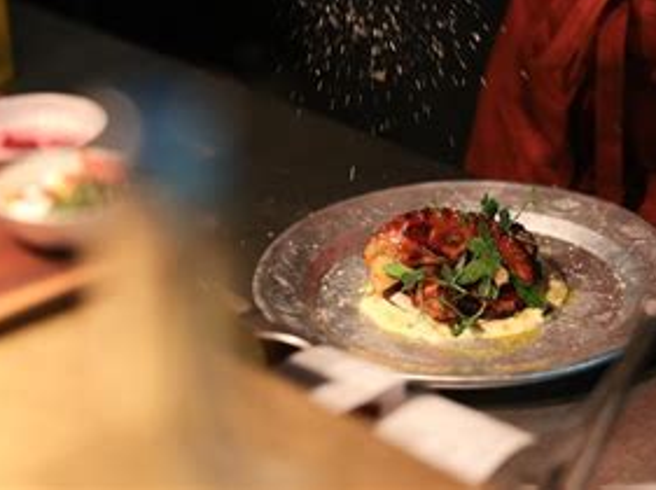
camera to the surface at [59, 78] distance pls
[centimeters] 223.0
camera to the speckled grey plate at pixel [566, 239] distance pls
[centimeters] 197.3
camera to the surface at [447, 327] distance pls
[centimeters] 184.5
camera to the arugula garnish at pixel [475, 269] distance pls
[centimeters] 185.3
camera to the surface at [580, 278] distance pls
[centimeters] 192.3
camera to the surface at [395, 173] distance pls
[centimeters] 207.8
